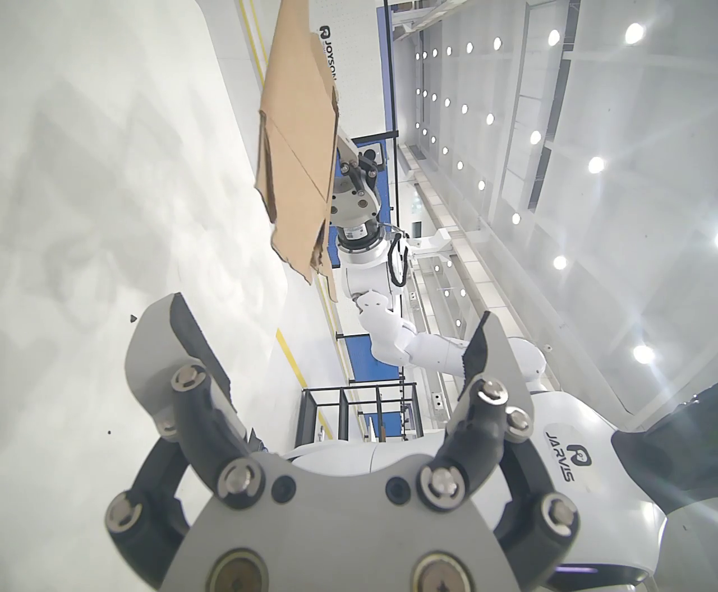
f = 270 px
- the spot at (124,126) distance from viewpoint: 26cm
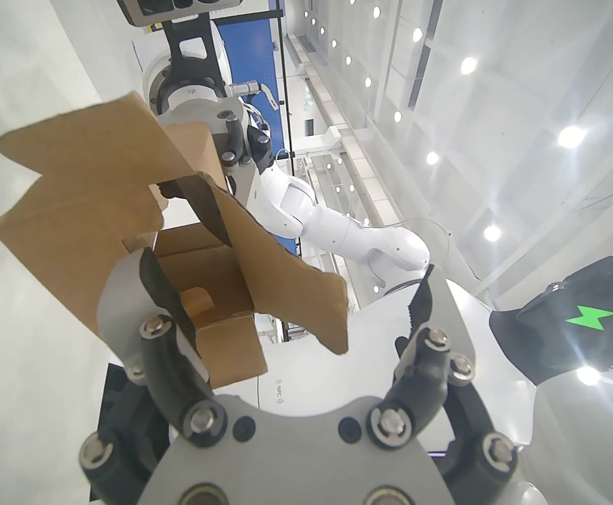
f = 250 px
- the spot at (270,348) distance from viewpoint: 51cm
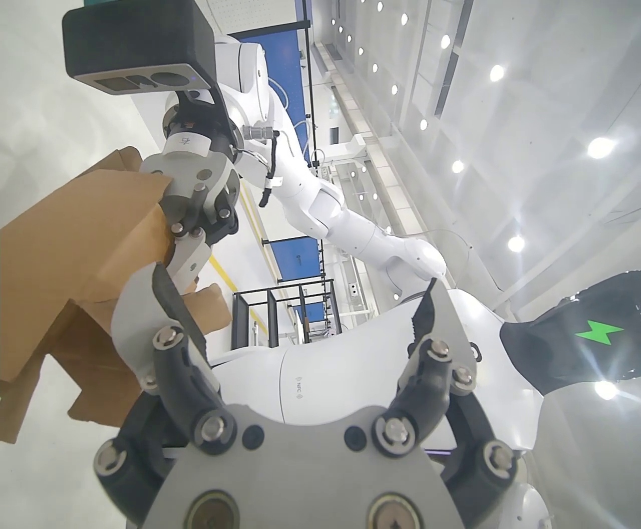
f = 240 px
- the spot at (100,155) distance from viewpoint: 34cm
